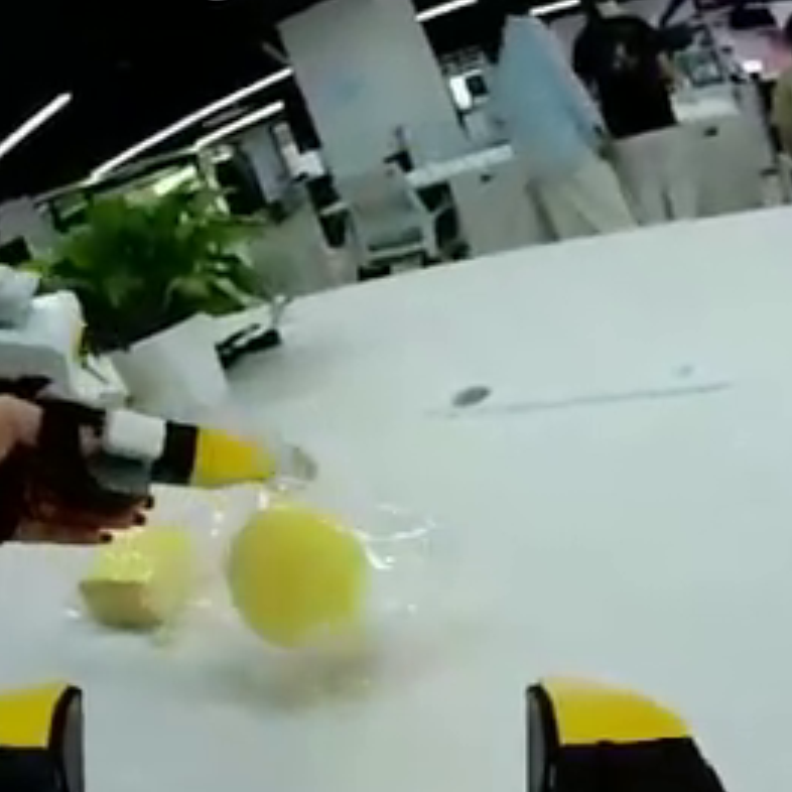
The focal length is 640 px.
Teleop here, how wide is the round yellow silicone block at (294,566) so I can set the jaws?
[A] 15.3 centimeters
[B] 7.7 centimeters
B
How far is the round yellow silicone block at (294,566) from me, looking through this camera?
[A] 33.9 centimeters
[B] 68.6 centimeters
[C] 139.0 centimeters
A
